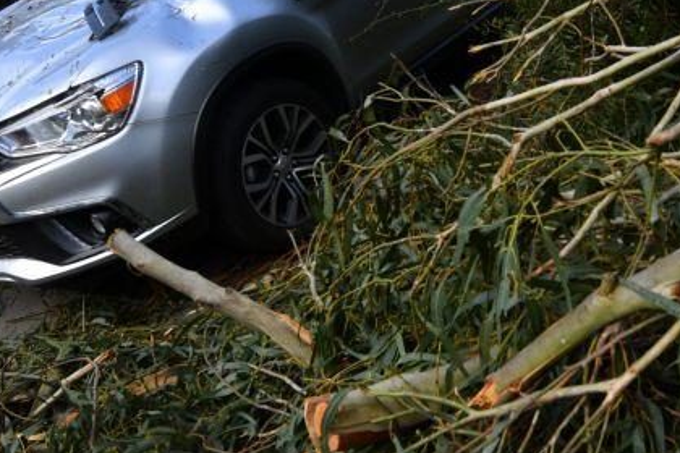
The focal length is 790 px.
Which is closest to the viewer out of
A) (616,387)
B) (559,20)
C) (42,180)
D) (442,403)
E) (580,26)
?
(616,387)

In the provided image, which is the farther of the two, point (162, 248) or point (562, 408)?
point (162, 248)

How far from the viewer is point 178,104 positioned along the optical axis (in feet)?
11.4

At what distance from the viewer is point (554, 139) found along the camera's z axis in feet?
5.85

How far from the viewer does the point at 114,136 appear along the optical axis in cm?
339

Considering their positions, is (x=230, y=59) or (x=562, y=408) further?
(x=230, y=59)

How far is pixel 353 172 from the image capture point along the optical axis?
2010 mm

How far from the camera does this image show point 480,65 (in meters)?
5.03

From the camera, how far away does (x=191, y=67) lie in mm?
3501

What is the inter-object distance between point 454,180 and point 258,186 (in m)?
2.02

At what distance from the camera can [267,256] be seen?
155 inches

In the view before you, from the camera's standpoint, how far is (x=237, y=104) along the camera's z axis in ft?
12.2

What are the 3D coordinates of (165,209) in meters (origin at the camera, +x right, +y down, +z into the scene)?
(-0.68, -0.08, 3.50)

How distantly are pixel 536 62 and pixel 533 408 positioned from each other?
1214 mm

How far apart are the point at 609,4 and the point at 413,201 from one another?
1259mm

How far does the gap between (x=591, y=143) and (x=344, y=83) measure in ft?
8.13

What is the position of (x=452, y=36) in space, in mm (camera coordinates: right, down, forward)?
(666, -1126, 4596)

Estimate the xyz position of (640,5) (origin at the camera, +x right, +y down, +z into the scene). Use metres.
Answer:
(1.12, -0.83, 2.76)

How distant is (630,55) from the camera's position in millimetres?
1639

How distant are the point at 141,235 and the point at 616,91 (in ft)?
7.85

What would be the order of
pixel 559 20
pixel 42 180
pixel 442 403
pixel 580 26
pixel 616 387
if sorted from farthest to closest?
pixel 42 180
pixel 580 26
pixel 559 20
pixel 442 403
pixel 616 387

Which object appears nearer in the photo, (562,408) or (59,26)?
(562,408)

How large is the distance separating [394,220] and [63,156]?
71.9 inches
